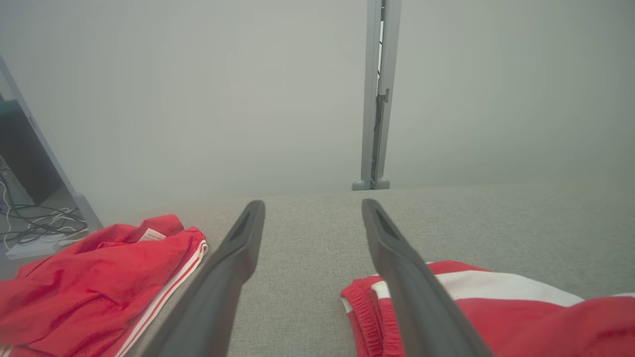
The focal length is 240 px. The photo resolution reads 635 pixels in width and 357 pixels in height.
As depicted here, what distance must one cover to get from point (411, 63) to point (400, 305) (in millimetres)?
658

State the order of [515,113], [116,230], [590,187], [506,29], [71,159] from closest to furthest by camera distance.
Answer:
[116,230], [590,187], [506,29], [515,113], [71,159]

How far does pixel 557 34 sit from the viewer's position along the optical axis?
1.773 ft

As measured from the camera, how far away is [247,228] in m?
0.086

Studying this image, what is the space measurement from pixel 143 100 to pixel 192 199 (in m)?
0.321

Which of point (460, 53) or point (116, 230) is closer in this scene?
point (116, 230)

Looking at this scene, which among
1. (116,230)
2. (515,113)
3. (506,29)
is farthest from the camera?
(515,113)

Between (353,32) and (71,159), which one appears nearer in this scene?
(353,32)

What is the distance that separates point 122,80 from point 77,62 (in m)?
0.120

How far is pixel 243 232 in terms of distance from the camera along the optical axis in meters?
0.085

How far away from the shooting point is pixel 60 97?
2.076 feet

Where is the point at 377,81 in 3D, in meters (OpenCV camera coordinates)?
(0.150, -0.275, 0.613)

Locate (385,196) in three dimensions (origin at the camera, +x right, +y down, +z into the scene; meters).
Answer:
(0.123, 0.011, 0.450)

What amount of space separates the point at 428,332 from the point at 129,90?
82.5cm

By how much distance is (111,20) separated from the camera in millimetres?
540

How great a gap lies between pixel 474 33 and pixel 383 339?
0.682 metres

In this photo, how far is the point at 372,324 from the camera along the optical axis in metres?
0.201

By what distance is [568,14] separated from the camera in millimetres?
517

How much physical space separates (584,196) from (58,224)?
1.745m

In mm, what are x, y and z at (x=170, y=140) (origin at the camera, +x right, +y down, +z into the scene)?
(-424, -143, 695)

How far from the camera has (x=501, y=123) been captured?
2.155 ft

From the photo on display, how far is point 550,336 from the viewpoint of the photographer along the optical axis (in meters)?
0.157

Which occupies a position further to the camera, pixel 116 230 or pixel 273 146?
pixel 273 146
